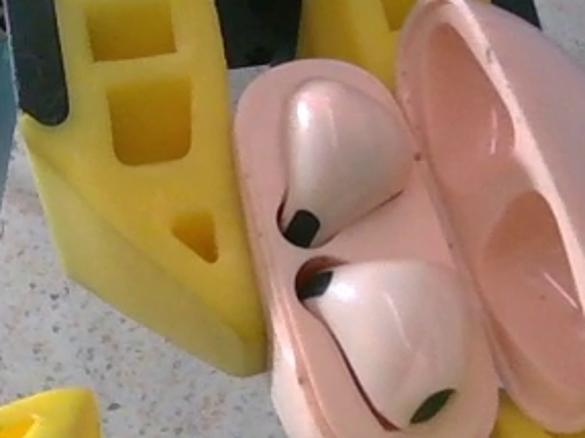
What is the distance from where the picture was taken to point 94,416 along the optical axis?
0.304ft

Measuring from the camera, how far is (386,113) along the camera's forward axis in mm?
87

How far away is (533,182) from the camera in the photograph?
0.077m

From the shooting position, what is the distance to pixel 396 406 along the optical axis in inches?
3.10

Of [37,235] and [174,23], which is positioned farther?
[37,235]

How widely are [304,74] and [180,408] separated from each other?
0.933ft

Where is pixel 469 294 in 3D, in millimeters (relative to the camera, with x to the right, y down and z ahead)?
(18, 8, 84)

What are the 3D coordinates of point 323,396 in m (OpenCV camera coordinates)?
(0.003, 0.017, 0.080)

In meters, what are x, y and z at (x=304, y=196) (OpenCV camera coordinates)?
(0.001, -0.003, 0.085)

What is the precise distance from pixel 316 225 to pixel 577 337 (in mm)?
28

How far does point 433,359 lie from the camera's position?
0.078 meters

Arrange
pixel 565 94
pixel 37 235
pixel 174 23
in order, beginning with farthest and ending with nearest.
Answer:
pixel 37 235 > pixel 174 23 > pixel 565 94

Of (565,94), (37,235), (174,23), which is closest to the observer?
(565,94)

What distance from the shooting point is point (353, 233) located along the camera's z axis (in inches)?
3.43

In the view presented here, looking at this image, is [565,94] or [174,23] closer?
[565,94]

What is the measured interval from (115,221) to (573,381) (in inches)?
1.99

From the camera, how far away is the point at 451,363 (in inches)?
3.09

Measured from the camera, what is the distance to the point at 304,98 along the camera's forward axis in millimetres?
85

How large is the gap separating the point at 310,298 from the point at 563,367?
25 millimetres

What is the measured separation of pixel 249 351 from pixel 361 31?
0.139 feet

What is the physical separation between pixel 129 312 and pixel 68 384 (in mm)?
272

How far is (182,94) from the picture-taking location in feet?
0.320

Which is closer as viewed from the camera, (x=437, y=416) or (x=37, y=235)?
(x=437, y=416)
